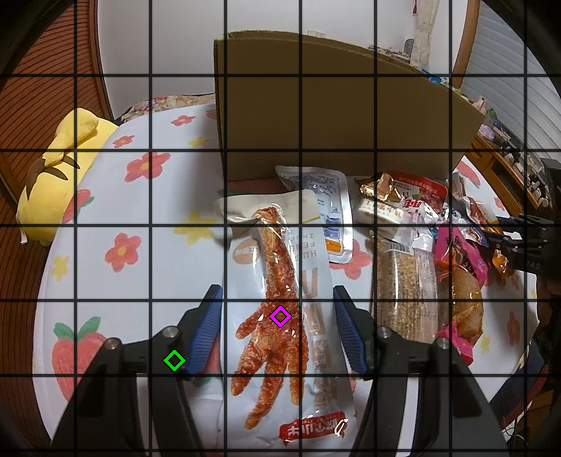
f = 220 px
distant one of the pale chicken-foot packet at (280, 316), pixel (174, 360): the pale chicken-foot packet at (280, 316)
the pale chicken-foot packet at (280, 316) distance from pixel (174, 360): 2 in
